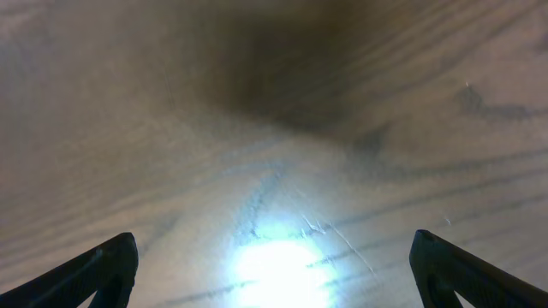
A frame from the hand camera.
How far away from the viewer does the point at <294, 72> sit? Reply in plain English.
The image puts the point at <294, 72> at a depth of 186 millimetres.
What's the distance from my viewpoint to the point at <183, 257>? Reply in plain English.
The point at <183, 257> appears at a camera distance of 202 millimetres.
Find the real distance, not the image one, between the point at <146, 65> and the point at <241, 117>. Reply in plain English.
The direct distance between the point at <146, 65> and the point at <241, 117> works out to 78 millimetres.
